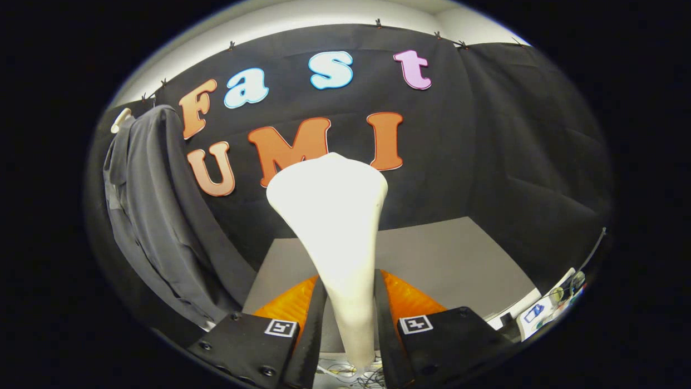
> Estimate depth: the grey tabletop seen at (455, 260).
32.3 cm.
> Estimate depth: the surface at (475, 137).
88.7 cm.
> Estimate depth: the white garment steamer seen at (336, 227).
12.6 cm.
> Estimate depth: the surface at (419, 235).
43.2 cm.
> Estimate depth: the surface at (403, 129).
87.4 cm.
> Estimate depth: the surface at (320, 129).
81.0 cm.
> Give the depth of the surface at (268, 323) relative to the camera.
5.9 cm.
